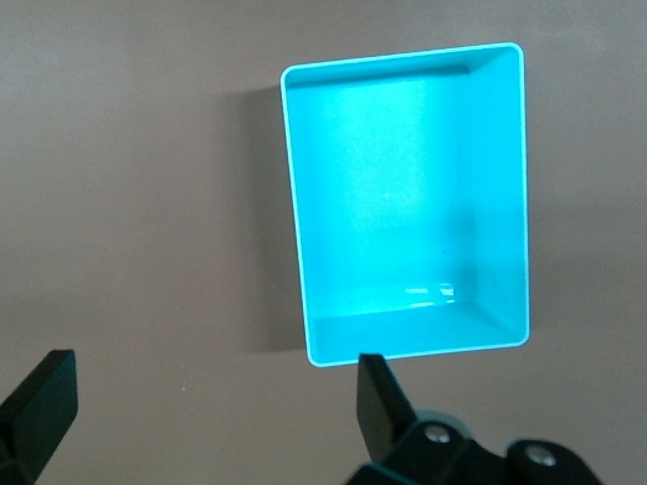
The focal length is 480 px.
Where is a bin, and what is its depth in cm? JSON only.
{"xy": [511, 200], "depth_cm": 51.8}
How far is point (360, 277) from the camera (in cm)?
61.0
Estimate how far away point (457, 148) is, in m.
0.587
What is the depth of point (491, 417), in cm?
63.8
